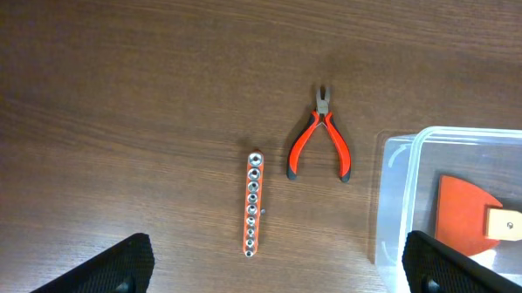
Question: Which direction, right or left, takes the gripper closer to the orange blade?
Answer: Right

Question: Say right or left: which way should the container at (504,160) move to be centred horizontally in this photo?
Answer: Left

Question: In this photo, with respect to the wooden handle, does the orange socket strip appear left or right?
Answer: Left

Question: To place the wooden handle at the container at (504,160), would a person move it down or up in the picture?
Answer: Up

Question: Determine whether the wooden handle is down or up from the orange socket strip in the image.
Answer: Down

